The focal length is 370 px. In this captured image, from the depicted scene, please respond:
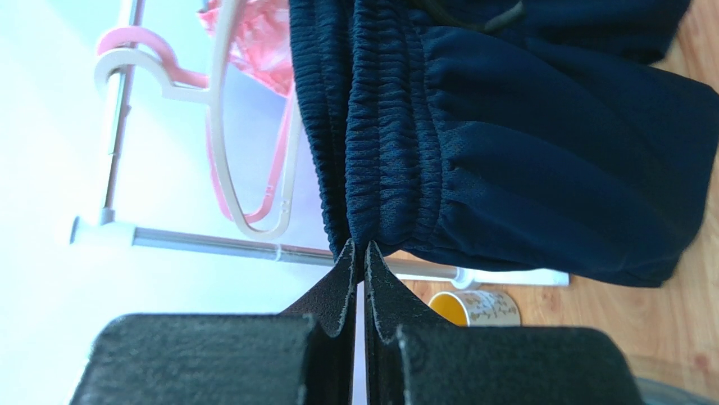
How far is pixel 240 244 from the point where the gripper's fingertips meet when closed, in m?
0.319

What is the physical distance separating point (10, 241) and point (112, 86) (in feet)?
1.349

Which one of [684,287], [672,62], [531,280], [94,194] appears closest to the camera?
[94,194]

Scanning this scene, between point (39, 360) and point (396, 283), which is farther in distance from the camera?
point (39, 360)

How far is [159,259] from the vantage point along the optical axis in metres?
0.672

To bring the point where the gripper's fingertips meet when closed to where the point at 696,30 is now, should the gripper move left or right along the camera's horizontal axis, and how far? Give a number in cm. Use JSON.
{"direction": "right", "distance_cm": 37.5}

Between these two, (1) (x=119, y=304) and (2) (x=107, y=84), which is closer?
(2) (x=107, y=84)

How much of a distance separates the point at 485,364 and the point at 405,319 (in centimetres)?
4.6

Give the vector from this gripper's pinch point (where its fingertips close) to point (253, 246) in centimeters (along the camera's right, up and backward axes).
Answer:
(-13.4, -2.9, -29.1)

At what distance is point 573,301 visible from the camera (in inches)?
19.37

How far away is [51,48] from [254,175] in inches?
16.17

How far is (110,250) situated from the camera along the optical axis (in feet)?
2.096

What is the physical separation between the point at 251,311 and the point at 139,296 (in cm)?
20.1

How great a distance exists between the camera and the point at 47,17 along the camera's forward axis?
64.7 cm

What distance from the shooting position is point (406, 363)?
0.033 metres

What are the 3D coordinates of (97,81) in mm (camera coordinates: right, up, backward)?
(-274, 128, -369)

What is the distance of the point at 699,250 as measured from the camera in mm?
388

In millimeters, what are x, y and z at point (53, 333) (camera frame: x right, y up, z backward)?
(-510, -209, -591)

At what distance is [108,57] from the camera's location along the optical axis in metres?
0.365

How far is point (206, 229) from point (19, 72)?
1.324 ft

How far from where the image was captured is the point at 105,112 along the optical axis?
37.3cm

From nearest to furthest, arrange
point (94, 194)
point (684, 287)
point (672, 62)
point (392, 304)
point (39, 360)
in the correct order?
point (392, 304) → point (94, 194) → point (684, 287) → point (672, 62) → point (39, 360)

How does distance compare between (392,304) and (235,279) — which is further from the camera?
(235,279)

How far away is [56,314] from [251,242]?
1.392ft

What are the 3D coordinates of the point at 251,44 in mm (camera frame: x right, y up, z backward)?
(-196, 280, -628)

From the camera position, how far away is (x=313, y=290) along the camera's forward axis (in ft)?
0.309

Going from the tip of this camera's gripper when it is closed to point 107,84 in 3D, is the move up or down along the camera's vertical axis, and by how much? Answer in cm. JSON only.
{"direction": "up", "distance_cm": 14.5}
